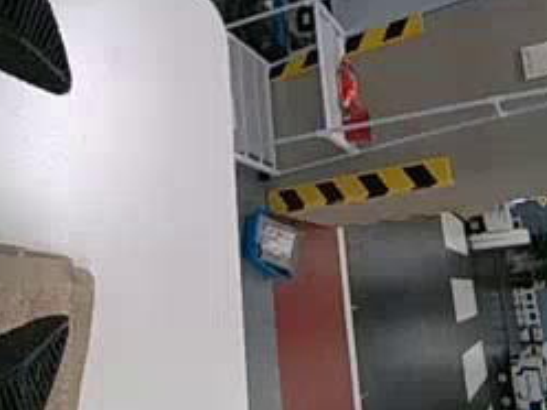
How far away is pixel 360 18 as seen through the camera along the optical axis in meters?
2.075

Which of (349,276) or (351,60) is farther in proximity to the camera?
(349,276)

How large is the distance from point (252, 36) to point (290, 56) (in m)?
0.224

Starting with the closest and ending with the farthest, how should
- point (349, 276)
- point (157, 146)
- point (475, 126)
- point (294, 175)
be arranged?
point (157, 146)
point (475, 126)
point (294, 175)
point (349, 276)

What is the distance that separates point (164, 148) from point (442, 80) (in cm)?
173.6

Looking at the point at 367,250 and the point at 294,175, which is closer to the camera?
the point at 294,175

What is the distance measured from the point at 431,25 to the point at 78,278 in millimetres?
1991

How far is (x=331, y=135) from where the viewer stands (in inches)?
67.13

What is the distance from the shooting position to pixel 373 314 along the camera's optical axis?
334.0 centimetres

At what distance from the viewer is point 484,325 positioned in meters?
7.834

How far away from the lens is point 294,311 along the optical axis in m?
2.323

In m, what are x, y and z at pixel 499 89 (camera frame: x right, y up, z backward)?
(0.828, 0.425, -1.778)

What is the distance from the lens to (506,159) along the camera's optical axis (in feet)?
5.700

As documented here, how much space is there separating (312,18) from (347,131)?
0.770m

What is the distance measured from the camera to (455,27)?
189.7 cm

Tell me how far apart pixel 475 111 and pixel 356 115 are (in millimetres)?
428

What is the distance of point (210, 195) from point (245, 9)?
6.896 ft

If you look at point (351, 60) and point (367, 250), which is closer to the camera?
point (351, 60)

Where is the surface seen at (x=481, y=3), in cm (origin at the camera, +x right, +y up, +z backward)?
(80.4, 78.0, -186.4)

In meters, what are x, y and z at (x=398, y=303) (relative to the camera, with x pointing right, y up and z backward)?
(0.999, -0.791, -3.888)

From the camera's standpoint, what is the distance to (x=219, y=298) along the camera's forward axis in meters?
0.405

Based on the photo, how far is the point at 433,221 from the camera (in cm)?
573.0

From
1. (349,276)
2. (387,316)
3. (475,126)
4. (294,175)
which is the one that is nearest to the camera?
(475,126)
